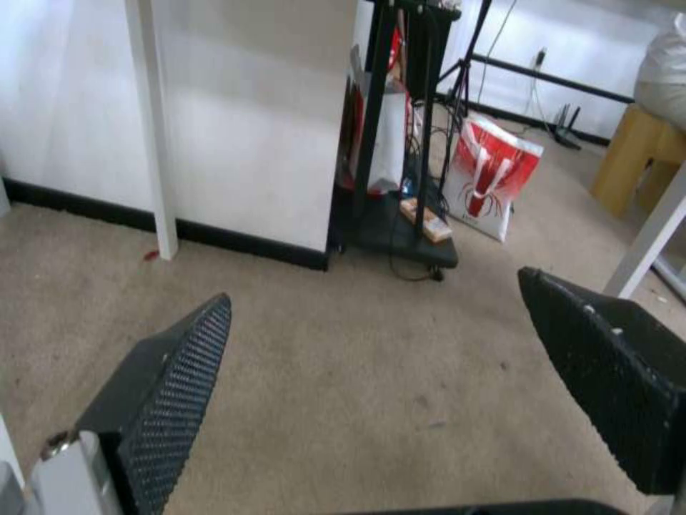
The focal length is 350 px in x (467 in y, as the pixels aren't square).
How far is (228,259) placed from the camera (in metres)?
0.98

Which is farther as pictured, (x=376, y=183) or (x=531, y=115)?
(x=531, y=115)

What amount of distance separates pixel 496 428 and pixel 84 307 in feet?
3.13

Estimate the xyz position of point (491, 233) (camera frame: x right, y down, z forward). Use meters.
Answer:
(0.597, -0.092, 1.387)

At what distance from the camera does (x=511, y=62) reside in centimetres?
265.5

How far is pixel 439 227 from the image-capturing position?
45.22 inches

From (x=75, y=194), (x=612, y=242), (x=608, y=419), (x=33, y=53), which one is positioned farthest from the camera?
(x=612, y=242)

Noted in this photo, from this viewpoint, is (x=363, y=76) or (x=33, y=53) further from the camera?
(x=363, y=76)

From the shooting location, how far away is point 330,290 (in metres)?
0.98

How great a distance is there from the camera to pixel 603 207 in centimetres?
192.0

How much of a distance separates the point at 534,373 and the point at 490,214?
56.3 cm

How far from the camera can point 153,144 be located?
0.79 meters

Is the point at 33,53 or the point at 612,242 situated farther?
the point at 612,242

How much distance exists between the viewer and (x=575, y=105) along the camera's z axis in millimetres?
2756

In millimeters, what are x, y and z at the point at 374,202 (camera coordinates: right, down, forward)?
(112, -161, 1212)

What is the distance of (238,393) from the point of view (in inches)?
28.11

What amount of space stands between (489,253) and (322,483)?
955 mm

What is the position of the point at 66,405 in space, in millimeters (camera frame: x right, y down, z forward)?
(-505, 193, 629)

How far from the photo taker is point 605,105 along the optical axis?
2750 mm

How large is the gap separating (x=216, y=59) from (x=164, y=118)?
0.604 feet

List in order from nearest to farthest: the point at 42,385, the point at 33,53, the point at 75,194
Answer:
the point at 42,385
the point at 33,53
the point at 75,194

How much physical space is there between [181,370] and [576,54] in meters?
3.35

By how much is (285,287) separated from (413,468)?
18.65 inches
